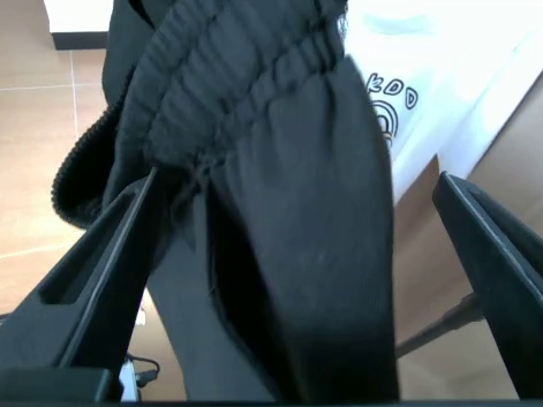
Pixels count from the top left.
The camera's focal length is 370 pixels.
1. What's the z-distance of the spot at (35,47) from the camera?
Roughly 175.5 cm from the viewpoint.
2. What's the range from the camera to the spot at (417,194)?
It's roughly 80.3 cm from the lens.
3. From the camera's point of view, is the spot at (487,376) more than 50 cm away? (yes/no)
yes
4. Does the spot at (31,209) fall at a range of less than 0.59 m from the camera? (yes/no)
no
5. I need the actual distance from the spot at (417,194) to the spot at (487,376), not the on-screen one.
roughly 46.0 cm
